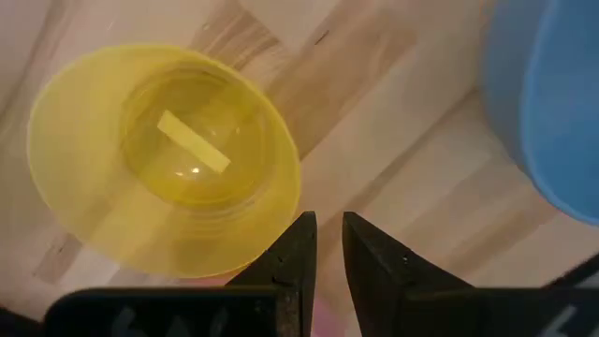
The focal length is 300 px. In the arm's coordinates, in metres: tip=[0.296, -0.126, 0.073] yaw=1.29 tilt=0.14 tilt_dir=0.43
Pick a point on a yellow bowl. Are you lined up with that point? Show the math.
Yellow bowl: pixel (165, 163)
Going straight down, the gripper lands at: (305, 139)
Offset right in the picture ≈ -0.090 m
Offset up in the picture ≈ -0.014 m
Picture right, in the arm's axes = (cos(yaw), sin(yaw)) = (cos(1.29), sin(1.29)) = (0.277, 0.961)
Picture up, in the arm's axes = (-sin(yaw), cos(yaw)) = (-0.961, 0.277)
Move = offset right × picture right + offset up × picture up = -0.090 × (0.277, 0.961) + (-0.014) × (-0.961, 0.277) = (-0.011, -0.090) m
Goal = tip + move = (0.296, -0.126) + (-0.011, -0.090) = (0.285, -0.216) m
Length of the move = √((-0.011)² + (-0.090)²) = 0.091 m
Lined up (within 0.02 m)? 0.091 ≥ 0.02, so no
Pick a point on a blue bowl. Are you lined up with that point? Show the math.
Blue bowl: pixel (556, 51)
Going straight down, the gripper lands at: (305, 139)
Offset right in the picture ≈ 0.138 m
Offset up in the picture ≈ 0.052 m
Picture right, in the arm's axes = (cos(yaw), sin(yaw)) = (cos(1.29), sin(1.29)) = (0.277, 0.961)
Picture up, in the arm's axes = (-sin(yaw), cos(yaw)) = (-0.961, 0.277)
Move = offset right × picture right + offset up × picture up = 0.138 × (0.277, 0.961) + 0.052 × (-0.961, 0.277) = (-0.012, 0.147) m
Goal = tip + move = (0.296, -0.126) + (-0.012, 0.147) = (0.284, 0.021) m
Length of the move = √((-0.012)² + 0.147²) = 0.147 m
Lined up (within 0.02 m)? 0.147 ≥ 0.02, so no
